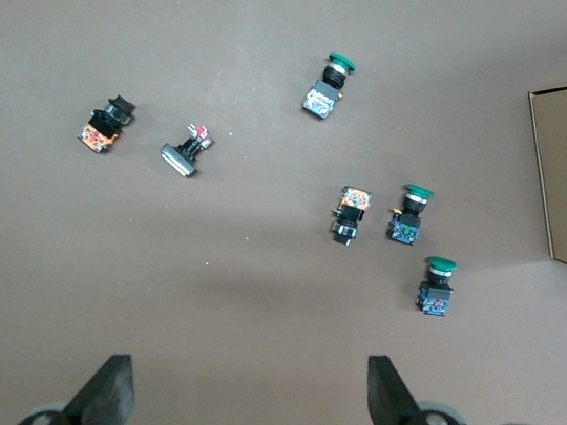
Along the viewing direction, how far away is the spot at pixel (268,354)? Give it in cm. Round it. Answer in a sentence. The distance between the lens and the spot at pixel (268,354) is 59 cm.
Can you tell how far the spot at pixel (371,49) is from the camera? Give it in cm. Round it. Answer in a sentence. The distance from the camera to the spot at pixel (371,49) is 54 cm.
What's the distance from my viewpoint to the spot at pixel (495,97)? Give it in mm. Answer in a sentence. The spot at pixel (495,97) lies at roughly 558 mm from the camera.
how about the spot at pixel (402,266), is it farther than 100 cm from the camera no
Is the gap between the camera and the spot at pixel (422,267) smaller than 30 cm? no
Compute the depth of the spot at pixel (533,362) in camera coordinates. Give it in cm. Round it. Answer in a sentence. The depth of the spot at pixel (533,362) is 62 cm.
